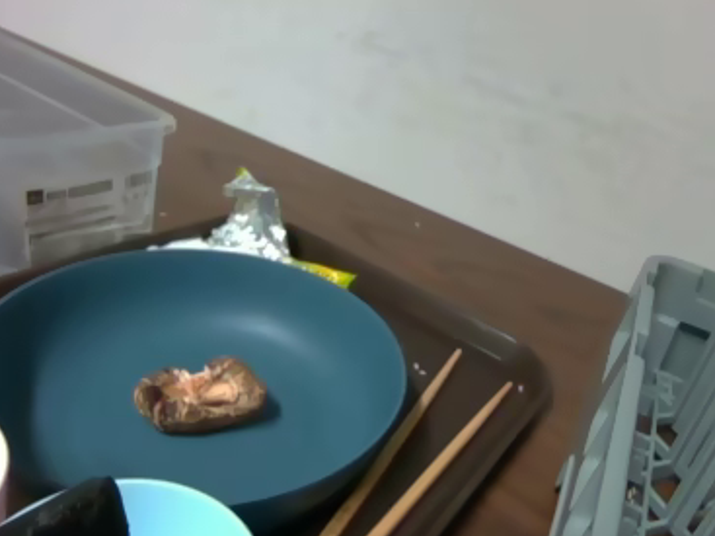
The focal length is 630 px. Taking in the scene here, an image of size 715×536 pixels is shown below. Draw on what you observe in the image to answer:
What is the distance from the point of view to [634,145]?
54.4cm

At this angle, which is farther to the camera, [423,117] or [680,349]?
[423,117]

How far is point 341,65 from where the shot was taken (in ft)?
2.260

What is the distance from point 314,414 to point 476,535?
0.110 meters

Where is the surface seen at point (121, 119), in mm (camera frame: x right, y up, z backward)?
(-169, 108, -496)

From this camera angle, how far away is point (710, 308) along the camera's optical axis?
16.24 inches

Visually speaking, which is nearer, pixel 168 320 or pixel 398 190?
pixel 168 320

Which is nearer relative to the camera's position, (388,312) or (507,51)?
(388,312)

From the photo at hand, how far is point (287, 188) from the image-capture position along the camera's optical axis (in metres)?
0.662

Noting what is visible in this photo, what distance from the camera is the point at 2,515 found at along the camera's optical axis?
19.3 cm

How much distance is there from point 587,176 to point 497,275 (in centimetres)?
12.8

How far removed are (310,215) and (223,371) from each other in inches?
11.30

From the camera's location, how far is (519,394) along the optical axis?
1.347 feet

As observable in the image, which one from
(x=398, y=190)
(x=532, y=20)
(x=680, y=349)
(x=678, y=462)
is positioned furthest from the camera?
(x=398, y=190)

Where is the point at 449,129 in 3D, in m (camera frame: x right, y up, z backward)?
(0.095, 0.140, -0.642)

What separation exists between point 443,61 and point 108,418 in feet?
1.483

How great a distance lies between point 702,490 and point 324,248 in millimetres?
331

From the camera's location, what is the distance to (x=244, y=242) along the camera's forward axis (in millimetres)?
497

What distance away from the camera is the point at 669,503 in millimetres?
311

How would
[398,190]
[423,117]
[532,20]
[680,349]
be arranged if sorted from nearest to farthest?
[680,349] → [532,20] → [423,117] → [398,190]

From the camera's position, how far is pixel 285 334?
1.309 feet

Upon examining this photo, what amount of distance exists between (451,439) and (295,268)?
143 mm

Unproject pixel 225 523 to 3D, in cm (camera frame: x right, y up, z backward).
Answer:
(-3.9, -7.7, -19.3)
